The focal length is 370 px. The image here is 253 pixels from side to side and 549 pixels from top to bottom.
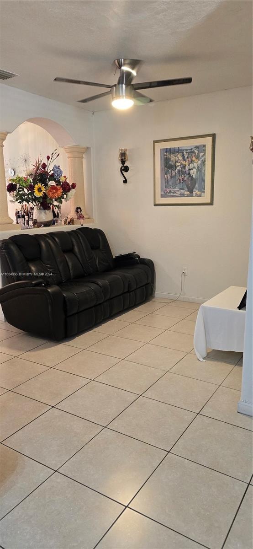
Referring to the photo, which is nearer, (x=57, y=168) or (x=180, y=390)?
(x=180, y=390)

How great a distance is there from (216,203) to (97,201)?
1956 mm

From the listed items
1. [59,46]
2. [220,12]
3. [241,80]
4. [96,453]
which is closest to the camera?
[96,453]

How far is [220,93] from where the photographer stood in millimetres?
4457

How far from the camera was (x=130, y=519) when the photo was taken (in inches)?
65.1

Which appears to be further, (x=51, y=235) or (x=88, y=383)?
(x=51, y=235)

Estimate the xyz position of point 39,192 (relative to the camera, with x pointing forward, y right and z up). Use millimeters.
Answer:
(4547, -1065, 998)

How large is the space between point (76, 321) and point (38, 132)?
3933mm

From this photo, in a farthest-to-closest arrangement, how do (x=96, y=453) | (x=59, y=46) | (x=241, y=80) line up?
(x=241, y=80)
(x=59, y=46)
(x=96, y=453)

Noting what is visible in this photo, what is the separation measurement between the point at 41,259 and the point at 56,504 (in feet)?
9.59

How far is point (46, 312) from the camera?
3.58 meters

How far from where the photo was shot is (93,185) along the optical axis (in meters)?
5.82

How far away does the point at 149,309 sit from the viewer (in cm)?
487

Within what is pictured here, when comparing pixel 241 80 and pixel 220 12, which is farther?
pixel 241 80

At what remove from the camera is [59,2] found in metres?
2.47

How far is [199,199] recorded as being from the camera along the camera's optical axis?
4.82 metres

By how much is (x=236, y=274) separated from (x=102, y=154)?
2.70 metres

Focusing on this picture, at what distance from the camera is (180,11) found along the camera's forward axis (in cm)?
262

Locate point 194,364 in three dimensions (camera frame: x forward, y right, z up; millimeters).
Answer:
(3195, 584, -772)

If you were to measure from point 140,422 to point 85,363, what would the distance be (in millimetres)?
980

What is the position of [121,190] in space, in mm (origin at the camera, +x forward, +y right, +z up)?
(5531, -78, 1248)

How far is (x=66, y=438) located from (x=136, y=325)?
6.81 ft

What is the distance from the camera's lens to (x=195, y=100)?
4668 mm
